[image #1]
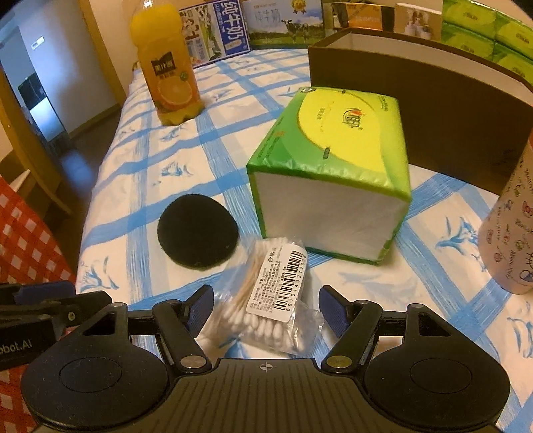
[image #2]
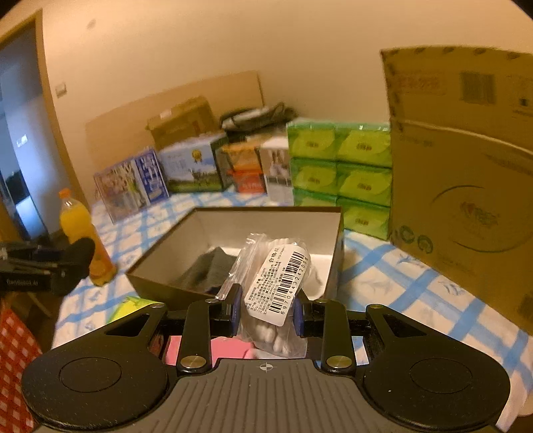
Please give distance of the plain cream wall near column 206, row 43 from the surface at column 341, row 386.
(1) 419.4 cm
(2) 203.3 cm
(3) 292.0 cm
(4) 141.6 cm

2

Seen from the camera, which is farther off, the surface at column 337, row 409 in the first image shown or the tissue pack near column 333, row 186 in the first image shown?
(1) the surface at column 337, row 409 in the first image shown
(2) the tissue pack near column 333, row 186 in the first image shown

2

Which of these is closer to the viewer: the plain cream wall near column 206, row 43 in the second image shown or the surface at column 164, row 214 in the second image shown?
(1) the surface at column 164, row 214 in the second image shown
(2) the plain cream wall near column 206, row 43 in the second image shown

1

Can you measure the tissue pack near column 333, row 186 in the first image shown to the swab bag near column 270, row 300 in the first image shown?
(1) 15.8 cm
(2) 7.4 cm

2

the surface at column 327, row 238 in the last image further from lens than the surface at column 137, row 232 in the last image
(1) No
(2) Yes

1

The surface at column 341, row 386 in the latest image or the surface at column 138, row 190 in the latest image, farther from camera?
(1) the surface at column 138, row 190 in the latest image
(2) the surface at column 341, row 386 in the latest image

1

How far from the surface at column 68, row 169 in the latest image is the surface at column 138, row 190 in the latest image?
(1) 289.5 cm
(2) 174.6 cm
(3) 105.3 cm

3

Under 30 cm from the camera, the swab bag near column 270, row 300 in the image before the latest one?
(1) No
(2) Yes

2

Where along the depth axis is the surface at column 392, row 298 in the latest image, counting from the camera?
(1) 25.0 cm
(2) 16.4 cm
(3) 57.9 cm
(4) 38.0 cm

4

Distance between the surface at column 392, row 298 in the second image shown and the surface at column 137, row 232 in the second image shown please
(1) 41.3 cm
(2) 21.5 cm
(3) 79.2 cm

3

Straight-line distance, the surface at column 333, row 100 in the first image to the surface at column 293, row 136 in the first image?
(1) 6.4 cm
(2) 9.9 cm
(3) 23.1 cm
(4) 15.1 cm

1

